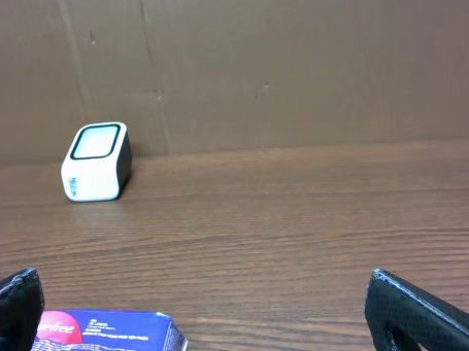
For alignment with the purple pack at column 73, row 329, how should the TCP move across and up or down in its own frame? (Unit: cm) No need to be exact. 9 centimetres to the left and 13 centimetres down
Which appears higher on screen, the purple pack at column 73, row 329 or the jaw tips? the jaw tips
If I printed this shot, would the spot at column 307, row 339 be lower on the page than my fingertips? yes
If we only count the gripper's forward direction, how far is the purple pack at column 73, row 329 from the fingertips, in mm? 93 millimetres
